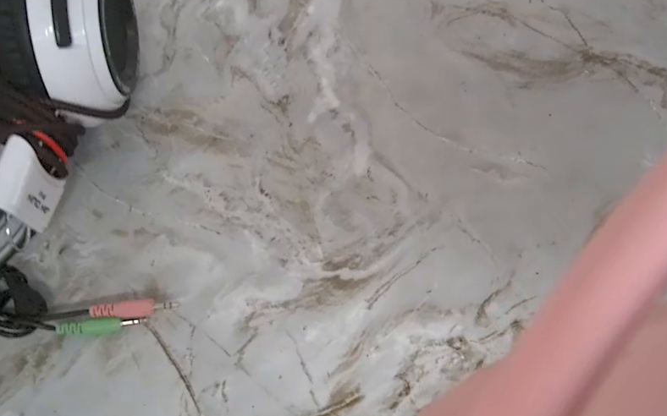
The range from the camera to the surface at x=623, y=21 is 419 mm.
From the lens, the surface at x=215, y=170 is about 352 mm away.
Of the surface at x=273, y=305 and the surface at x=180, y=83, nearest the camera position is the surface at x=273, y=305.
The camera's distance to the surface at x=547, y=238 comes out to 343 mm.
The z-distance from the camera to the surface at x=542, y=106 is 385 mm.
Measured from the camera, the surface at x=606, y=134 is 377 mm away.
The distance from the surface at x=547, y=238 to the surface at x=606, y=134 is 83 mm.
